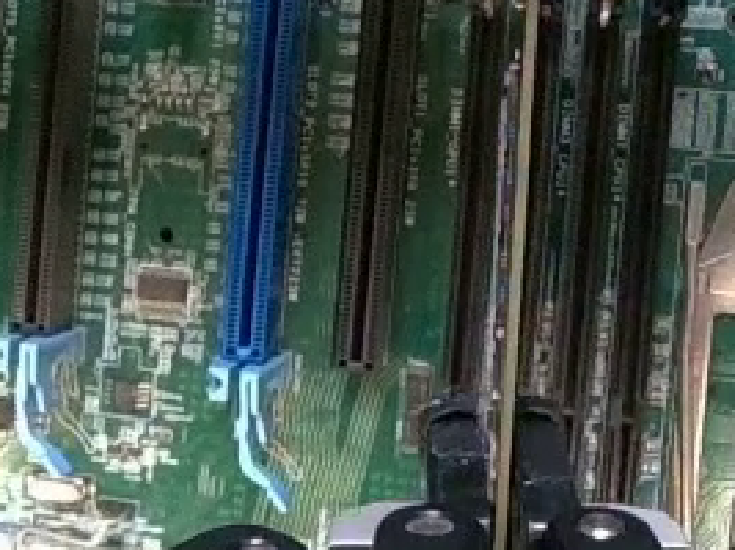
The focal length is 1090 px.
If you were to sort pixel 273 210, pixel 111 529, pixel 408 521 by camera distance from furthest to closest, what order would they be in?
pixel 111 529 → pixel 273 210 → pixel 408 521

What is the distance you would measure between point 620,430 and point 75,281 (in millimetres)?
106

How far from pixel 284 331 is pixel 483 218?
0.141 feet

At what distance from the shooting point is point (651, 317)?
19.3 centimetres

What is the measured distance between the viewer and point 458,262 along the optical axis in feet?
0.651

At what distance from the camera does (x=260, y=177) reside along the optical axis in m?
0.196

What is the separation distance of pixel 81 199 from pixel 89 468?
0.171 ft

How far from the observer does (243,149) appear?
194 millimetres

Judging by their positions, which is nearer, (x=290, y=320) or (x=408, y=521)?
(x=408, y=521)

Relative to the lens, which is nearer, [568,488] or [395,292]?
[568,488]

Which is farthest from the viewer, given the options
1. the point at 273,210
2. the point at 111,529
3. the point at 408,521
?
the point at 111,529

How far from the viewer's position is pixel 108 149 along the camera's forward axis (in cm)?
20.9

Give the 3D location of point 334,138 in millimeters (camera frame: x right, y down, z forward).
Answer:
(-6, -26, 202)

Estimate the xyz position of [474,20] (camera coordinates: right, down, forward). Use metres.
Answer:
(0.019, -0.045, 0.190)

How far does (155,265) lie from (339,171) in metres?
0.040

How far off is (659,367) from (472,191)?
1.81 inches

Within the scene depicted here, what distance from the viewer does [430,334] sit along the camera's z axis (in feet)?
0.667

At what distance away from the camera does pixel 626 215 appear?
193 mm

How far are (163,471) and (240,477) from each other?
0.050 ft

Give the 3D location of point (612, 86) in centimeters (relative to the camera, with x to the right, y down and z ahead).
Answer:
(4.4, -3.4, 19.0)

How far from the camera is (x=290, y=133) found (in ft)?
0.645

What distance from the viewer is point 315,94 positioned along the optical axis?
0.662 feet

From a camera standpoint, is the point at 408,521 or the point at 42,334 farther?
the point at 42,334
